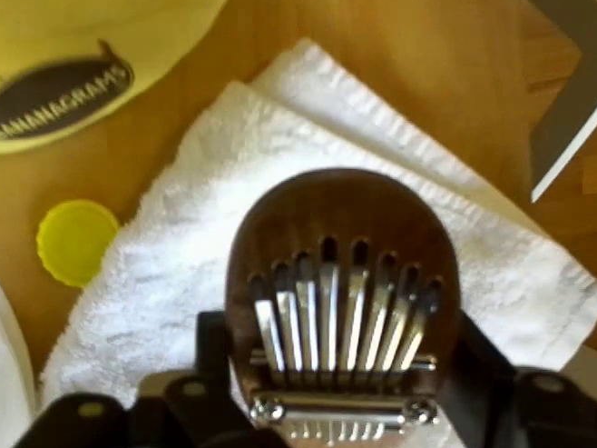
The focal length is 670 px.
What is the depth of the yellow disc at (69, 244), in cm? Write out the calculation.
Real span ≈ 3.2 cm
Edges: (53, 278), (91, 201)
Span in the image = √((91 - 53)² + (278 - 201)²) = 86 px
Depth = focal length · real span / span in the image = 670 · 3.2 / 86 = 24.9 cm
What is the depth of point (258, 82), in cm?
21.5
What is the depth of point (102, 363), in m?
0.235
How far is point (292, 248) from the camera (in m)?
0.144
